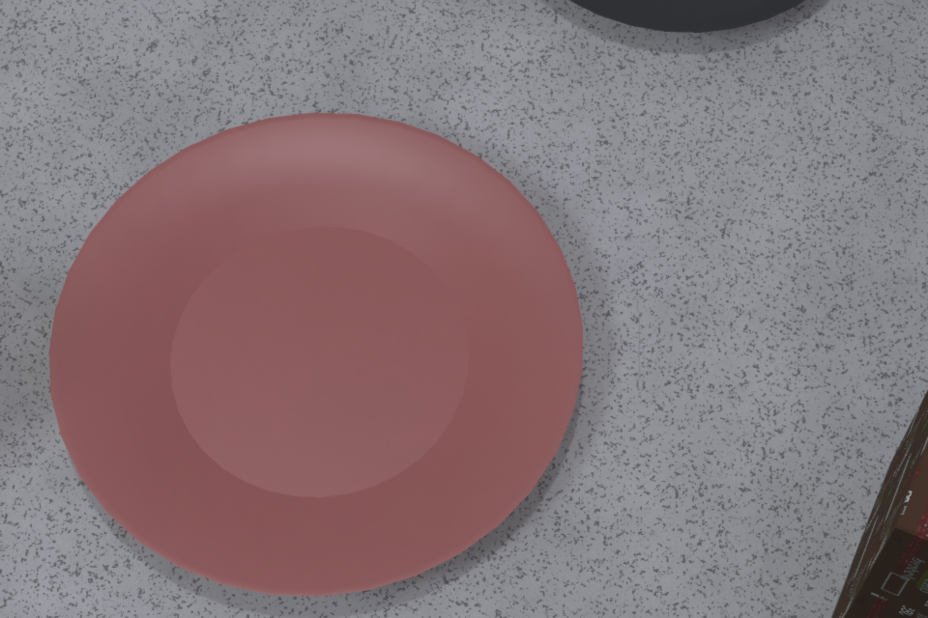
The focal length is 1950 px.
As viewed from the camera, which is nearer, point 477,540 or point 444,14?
point 477,540

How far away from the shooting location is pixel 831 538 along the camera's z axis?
27.46 inches

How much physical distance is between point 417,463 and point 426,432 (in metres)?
0.01

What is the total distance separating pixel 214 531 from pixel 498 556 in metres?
0.10

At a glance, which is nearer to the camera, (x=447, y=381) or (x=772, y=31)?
(x=447, y=381)

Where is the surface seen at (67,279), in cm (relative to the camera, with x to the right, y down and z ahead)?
(-14.7, -1.1, 72.4)

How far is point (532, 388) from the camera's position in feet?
2.33

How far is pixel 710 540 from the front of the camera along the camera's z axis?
2.288 feet

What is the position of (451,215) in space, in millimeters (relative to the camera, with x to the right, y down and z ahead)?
(-5, -36, 743)

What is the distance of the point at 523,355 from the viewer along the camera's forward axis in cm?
71.7

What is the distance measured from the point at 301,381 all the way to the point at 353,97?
0.13 meters

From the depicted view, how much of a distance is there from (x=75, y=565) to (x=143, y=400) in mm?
65

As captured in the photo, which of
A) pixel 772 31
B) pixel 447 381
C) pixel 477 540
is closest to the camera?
pixel 477 540

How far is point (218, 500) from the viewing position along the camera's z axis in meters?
0.70

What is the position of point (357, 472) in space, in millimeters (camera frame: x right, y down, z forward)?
(-39, 59, 706)

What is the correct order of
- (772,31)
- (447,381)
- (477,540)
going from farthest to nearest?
(772,31) > (447,381) > (477,540)

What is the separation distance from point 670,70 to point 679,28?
1.8 centimetres

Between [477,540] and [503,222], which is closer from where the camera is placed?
[477,540]

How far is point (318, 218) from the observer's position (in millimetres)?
751

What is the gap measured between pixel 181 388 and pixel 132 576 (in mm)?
73

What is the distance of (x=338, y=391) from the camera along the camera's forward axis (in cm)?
72.0

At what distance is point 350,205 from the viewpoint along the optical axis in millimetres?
751

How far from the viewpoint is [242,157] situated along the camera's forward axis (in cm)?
75.1
